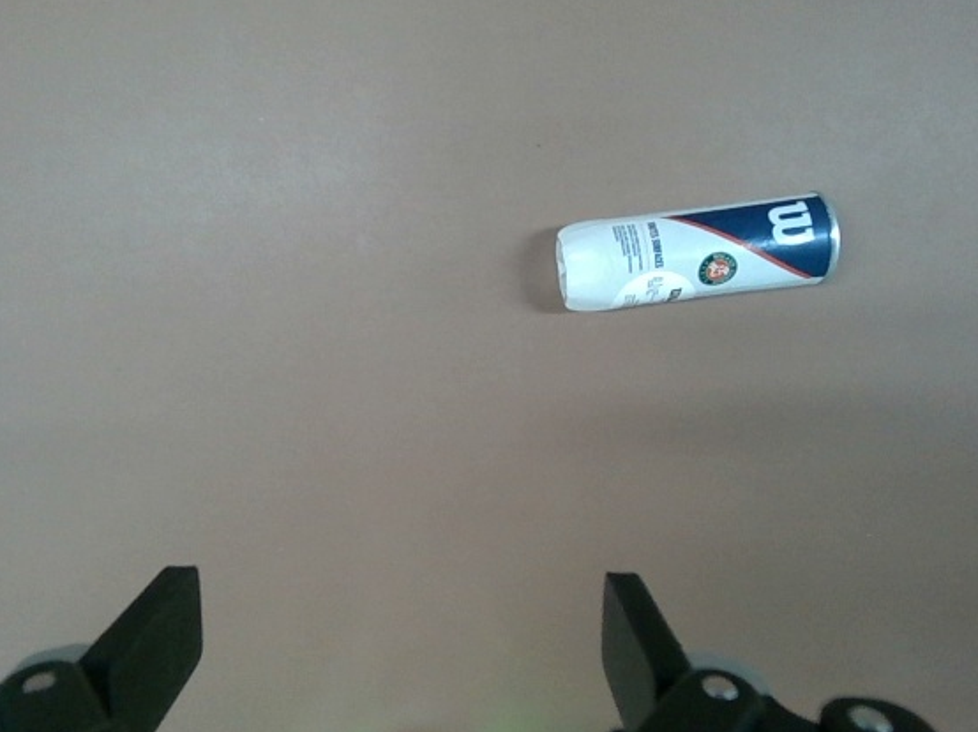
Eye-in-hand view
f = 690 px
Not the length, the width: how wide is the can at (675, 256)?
About 69 mm across.
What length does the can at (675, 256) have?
That's around 219 mm.
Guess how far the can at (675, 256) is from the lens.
I'd estimate 535 mm.
